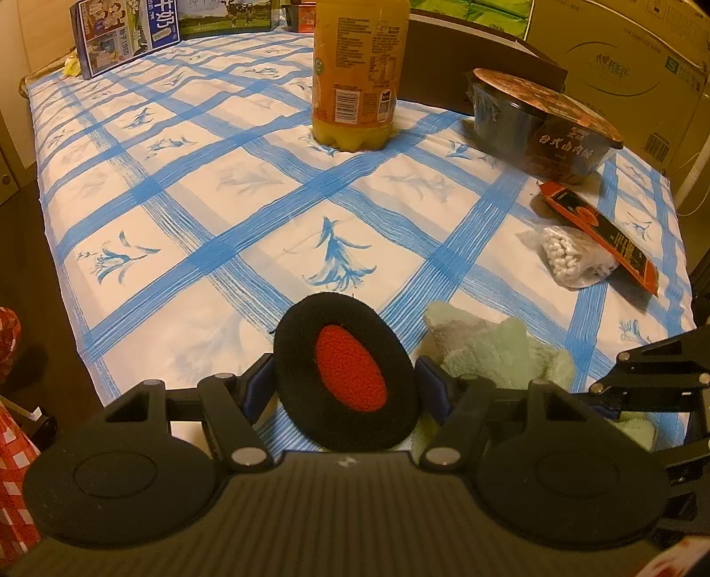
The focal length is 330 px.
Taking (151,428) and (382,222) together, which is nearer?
(151,428)

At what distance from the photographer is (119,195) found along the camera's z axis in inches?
9.55

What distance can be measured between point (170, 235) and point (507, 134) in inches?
12.84

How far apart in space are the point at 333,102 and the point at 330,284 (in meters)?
0.181

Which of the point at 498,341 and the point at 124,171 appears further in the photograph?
the point at 124,171

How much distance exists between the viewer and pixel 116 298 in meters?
0.181

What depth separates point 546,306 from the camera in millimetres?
209

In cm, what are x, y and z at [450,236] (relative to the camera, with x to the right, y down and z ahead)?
(7.9, -3.4, 24.2)

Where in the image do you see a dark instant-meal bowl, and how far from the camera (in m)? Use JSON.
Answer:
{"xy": [541, 129], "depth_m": 0.262}

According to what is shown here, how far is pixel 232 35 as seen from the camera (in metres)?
0.672

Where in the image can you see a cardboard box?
[621,66]

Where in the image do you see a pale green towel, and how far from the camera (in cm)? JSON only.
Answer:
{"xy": [493, 350], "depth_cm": 11.9}

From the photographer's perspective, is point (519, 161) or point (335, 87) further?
point (519, 161)

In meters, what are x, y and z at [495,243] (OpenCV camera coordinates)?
(0.118, -0.029, 0.243)

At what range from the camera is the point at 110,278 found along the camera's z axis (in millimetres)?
190

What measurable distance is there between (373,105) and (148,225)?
222mm

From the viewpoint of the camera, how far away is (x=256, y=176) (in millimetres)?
267

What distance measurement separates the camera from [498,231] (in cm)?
25.2

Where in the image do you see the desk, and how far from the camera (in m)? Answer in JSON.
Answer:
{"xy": [186, 248], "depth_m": 0.212}

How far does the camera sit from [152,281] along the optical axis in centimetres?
19.3

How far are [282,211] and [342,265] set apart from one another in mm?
67
